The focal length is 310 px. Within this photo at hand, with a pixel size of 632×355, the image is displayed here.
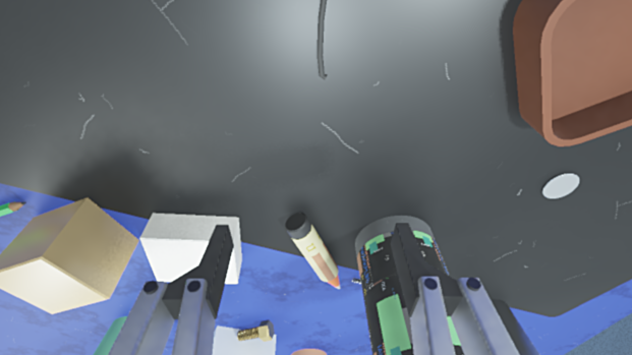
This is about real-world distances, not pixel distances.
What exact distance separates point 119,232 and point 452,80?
9.99 inches

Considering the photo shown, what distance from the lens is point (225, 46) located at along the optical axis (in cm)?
15.6

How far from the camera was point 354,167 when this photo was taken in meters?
0.21

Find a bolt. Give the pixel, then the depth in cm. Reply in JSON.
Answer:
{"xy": [257, 332], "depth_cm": 34.1}

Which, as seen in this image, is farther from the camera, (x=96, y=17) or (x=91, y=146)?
(x=91, y=146)

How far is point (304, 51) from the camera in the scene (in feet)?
0.52

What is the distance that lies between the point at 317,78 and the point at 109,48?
0.349 feet

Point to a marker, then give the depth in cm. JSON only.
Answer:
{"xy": [312, 247], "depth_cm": 23.6}

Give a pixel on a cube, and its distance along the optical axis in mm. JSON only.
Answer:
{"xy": [65, 257], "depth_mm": 192}

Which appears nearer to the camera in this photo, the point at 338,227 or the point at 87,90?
the point at 87,90

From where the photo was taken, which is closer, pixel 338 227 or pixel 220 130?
pixel 220 130

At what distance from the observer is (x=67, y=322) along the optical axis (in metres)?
0.34

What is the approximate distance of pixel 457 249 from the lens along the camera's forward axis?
10.72 inches

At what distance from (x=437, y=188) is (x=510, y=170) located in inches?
1.97

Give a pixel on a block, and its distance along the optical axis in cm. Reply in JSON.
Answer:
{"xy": [240, 349], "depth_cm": 34.6}

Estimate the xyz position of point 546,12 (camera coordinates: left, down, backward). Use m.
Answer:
(-0.099, -0.070, -0.132)

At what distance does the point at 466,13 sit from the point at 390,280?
0.523 feet

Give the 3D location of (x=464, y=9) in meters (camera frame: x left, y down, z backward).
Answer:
(-0.072, -0.081, -0.148)

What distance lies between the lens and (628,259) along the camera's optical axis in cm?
29.0

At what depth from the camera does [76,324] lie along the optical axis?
1.124 feet

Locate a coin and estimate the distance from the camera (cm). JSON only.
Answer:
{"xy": [560, 185], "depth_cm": 22.3}

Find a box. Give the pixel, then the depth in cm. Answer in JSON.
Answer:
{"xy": [185, 243], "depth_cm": 21.7}

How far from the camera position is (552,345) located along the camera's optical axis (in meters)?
0.42
